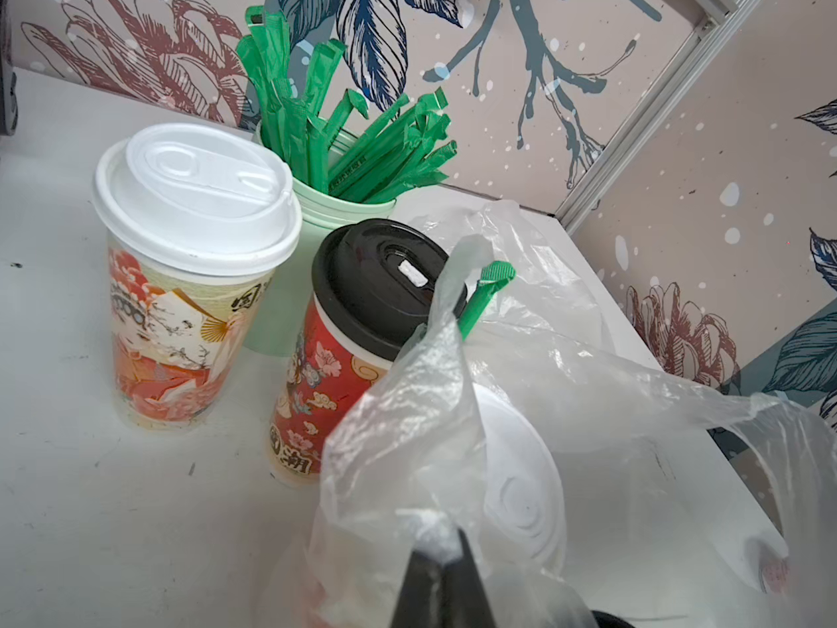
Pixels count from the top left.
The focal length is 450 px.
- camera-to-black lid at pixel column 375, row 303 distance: 208 millimetres.
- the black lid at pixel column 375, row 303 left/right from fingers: Left 28 millimetres.
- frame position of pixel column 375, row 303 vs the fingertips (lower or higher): Higher.
